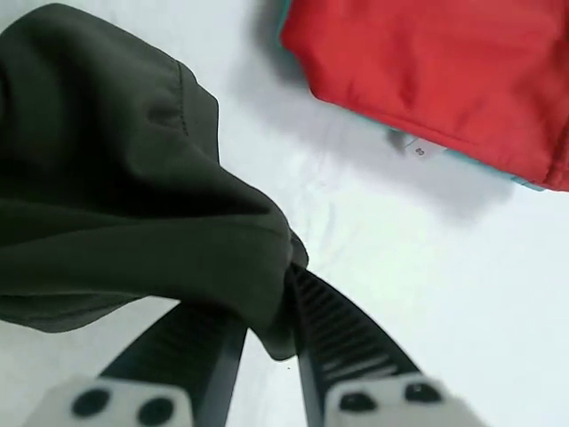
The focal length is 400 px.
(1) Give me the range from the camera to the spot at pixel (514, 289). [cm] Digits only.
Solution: 23.8
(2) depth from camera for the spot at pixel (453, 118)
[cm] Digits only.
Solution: 19.2
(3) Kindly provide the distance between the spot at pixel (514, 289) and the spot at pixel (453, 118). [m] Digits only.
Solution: 0.115
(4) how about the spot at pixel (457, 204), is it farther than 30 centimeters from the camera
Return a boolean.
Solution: False
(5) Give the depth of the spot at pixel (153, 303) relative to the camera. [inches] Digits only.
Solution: 7.7
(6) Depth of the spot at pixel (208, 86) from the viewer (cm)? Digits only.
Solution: 20.0
